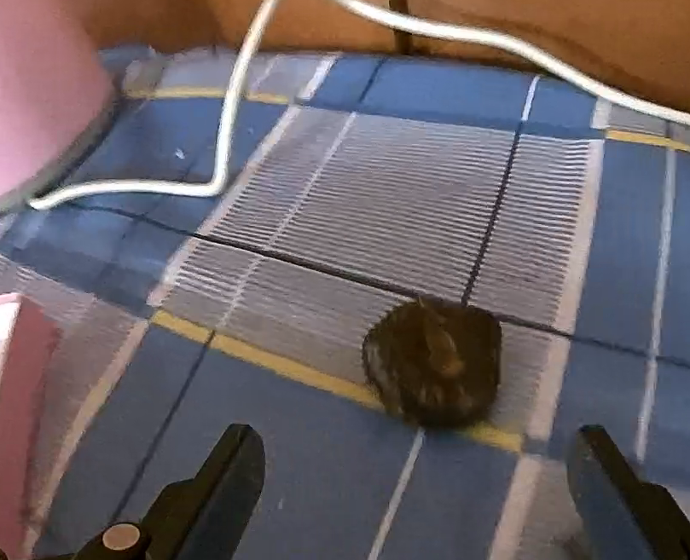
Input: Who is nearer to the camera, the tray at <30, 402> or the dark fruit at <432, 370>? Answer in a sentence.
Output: Looking at the tray at <30, 402> and the dark fruit at <432, 370>, what sits nearer the lens is the dark fruit.
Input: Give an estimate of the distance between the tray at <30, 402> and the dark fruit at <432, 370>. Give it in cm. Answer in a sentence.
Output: Between the tray at <30, 402> and the dark fruit at <432, 370>, the distance is 18.1 centimetres.
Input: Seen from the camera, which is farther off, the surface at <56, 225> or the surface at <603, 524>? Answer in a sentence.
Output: Looking at the surface at <56, 225> and the surface at <603, 524>, the one further back is the surface at <56, 225>.
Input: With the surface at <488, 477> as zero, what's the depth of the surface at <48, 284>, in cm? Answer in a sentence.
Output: Subtracting the depth of the surface at <488, 477> from that of the surface at <48, 284> gives 9.3 centimetres.
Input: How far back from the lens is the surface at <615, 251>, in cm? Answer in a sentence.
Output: From where the picture was taken, the surface at <615, 251> is about 20.4 centimetres away.
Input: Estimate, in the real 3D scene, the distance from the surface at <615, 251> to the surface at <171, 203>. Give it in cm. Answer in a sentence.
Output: As the crow flies, the surface at <615, 251> to the surface at <171, 203> is 22.4 centimetres.
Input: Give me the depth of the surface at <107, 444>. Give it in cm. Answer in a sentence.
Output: The depth of the surface at <107, 444> is 19.5 centimetres.
